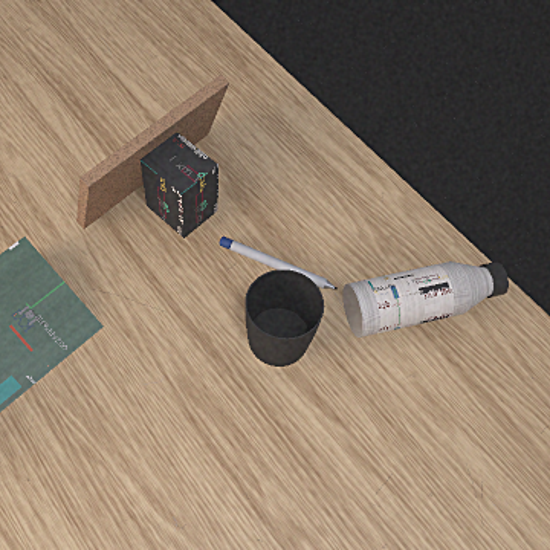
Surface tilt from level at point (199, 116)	73 degrees
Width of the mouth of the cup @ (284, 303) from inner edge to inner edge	0.061 meters
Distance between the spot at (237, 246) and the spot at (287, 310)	0.079 meters
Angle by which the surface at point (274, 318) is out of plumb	89 degrees
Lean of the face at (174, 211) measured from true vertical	0 degrees
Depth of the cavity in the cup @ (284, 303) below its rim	0.058 meters
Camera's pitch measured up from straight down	30 degrees
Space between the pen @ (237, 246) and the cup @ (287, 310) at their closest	0.035 meters
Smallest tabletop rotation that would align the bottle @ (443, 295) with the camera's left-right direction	16 degrees
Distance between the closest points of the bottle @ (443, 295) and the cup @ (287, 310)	0.034 meters
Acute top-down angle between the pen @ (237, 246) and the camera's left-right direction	24 degrees
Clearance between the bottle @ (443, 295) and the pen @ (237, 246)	0.014 meters
